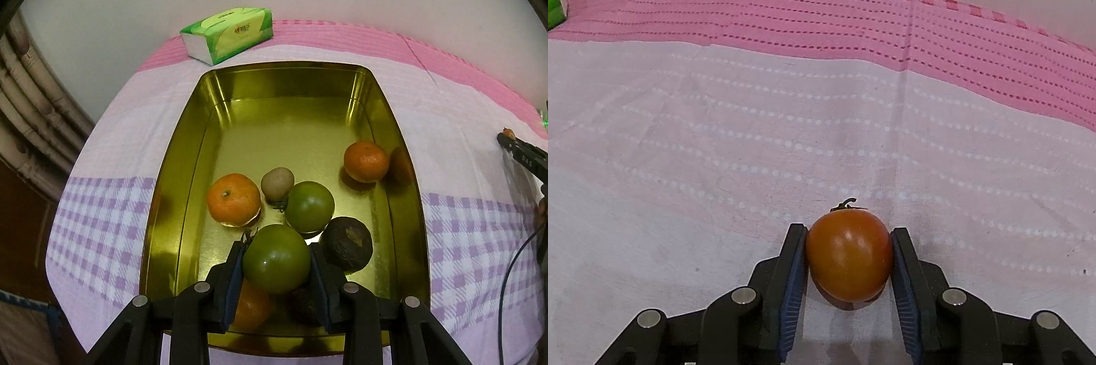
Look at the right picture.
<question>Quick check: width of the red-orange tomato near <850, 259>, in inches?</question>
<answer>1.2 inches.</answer>
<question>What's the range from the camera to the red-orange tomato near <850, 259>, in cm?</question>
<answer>9.7 centimetres.</answer>
